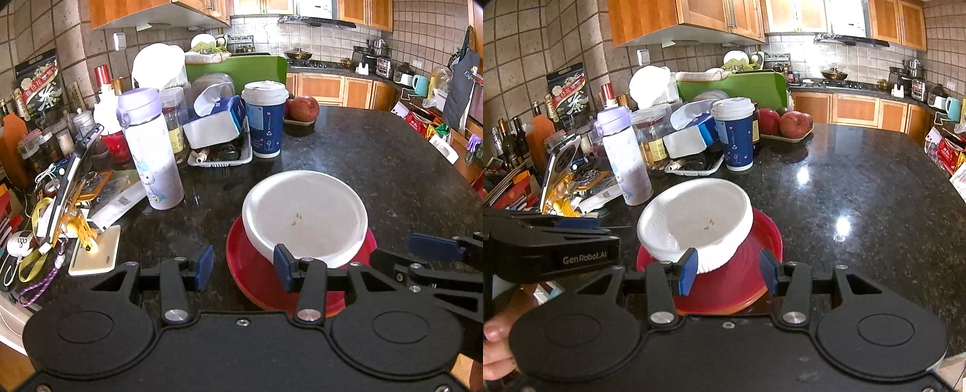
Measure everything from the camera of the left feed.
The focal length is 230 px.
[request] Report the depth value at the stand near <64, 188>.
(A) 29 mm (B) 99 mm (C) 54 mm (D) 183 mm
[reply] (D) 183 mm
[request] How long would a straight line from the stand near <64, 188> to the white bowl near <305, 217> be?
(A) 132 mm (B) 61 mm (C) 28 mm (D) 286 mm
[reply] (D) 286 mm
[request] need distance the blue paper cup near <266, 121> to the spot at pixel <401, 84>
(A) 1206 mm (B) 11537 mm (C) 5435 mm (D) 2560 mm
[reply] (D) 2560 mm
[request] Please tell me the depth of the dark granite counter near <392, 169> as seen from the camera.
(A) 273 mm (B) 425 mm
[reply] (B) 425 mm
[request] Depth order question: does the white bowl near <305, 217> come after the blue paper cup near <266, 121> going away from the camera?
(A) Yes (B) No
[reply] (B) No
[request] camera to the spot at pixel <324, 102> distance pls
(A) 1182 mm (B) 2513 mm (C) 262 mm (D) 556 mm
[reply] (B) 2513 mm
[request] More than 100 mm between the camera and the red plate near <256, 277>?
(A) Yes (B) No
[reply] (A) Yes
